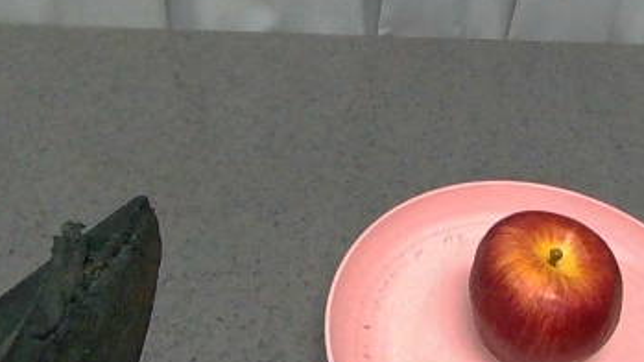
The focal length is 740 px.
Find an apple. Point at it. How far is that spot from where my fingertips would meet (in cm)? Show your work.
Where the fingertips would meet: pixel (466, 225), depth ≈ 10.2 cm
Apple: pixel (545, 290), depth ≈ 35.9 cm
Forward = object depth - fingertip depth = 35.9 - 10.2 = 25.7 cm
Right of the fingertips ≈ 6.5 cm
Down from the fingertips ≈ 7.9 cm
Total distance = sqrt(forward^2 + right^2 + down^2) = sqrt(25.7^2 + 6.5^2 + 7.9^2) = 27.7 cm
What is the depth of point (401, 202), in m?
0.513
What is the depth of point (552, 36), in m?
0.713
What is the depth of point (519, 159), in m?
0.559
